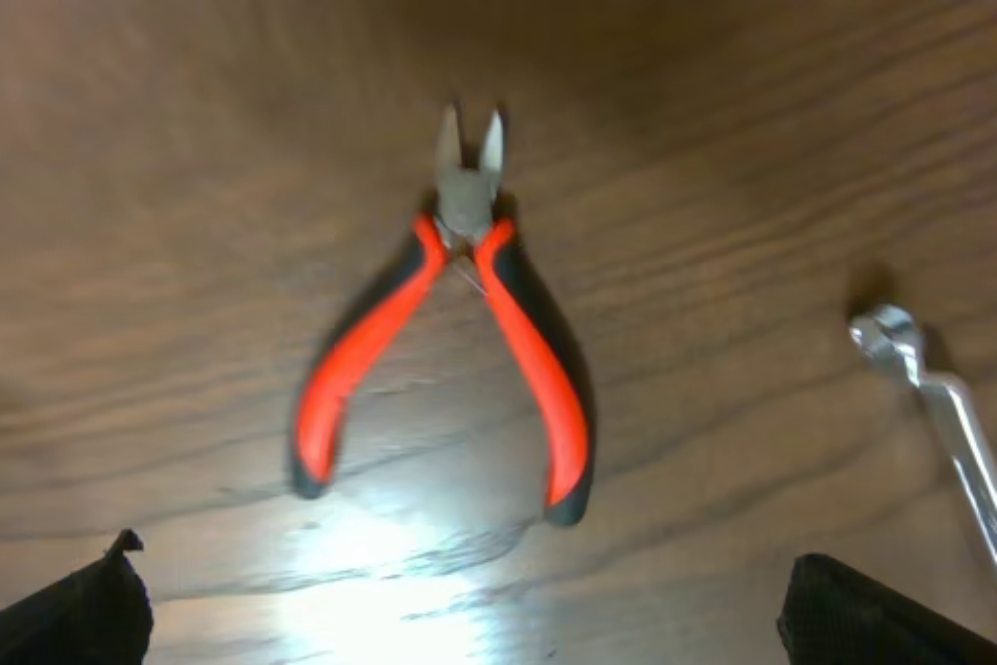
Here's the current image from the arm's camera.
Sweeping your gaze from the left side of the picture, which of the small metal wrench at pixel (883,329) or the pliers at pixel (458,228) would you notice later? the small metal wrench
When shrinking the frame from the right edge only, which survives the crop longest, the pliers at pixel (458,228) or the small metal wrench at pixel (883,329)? the pliers
